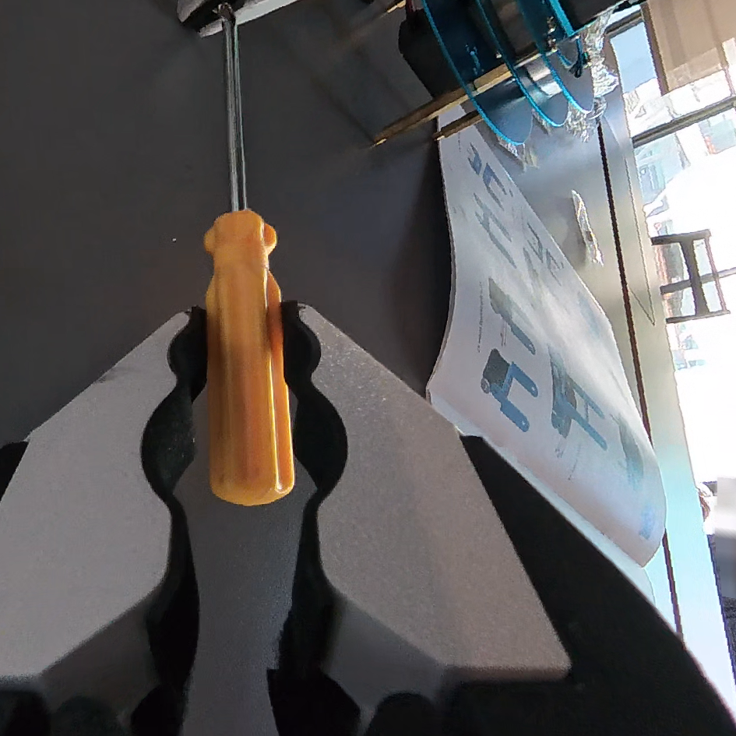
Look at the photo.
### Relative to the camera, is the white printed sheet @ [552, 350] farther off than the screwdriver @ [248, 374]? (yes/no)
yes

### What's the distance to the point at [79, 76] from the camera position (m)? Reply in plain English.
The point at [79, 76] appears at a camera distance of 0.150 meters.

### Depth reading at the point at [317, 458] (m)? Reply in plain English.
Measured from the camera, the point at [317, 458] is 0.104 meters away.

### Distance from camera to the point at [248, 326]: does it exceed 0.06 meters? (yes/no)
yes

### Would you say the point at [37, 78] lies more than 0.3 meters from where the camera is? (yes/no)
no

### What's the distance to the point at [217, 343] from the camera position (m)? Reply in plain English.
The range from the camera to the point at [217, 343] is 0.137 meters.

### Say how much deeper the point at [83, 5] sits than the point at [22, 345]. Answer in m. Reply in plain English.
The distance from the camera to the point at [83, 5] exceeds that to the point at [22, 345] by 0.036 meters.

